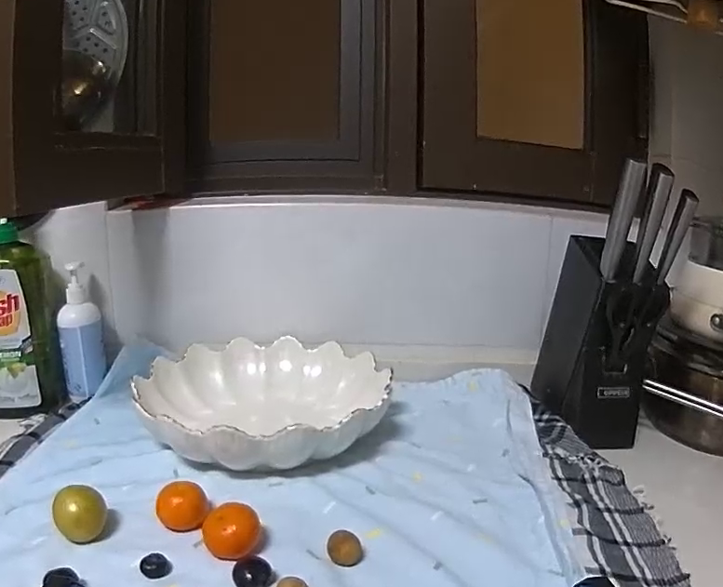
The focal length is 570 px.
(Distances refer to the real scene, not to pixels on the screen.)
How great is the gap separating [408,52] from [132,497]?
0.658 meters

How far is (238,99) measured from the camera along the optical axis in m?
0.843

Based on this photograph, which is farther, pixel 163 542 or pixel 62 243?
pixel 62 243

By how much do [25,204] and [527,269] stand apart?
611 millimetres

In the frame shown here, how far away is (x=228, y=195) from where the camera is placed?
77.9 centimetres

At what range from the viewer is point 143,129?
0.663 metres

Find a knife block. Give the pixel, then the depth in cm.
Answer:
[600,346], 59.7 cm

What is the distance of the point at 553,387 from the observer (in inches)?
26.76

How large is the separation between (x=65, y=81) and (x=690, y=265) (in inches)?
31.11

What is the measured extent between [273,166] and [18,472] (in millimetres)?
567

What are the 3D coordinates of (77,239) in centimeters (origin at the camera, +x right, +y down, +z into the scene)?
(-38.1, -8.7, 71.4)

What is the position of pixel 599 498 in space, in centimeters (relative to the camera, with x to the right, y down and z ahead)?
(23.7, 19.0, 50.2)

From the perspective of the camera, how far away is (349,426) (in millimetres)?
517

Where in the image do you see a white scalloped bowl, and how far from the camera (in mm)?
(262, 397), 696 mm

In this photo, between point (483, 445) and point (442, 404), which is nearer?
point (483, 445)

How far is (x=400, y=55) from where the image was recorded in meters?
0.758

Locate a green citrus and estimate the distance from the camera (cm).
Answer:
(79, 513), 39.3 cm

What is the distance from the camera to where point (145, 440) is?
1.928ft

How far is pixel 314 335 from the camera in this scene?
0.766 m

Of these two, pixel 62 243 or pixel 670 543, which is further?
pixel 62 243
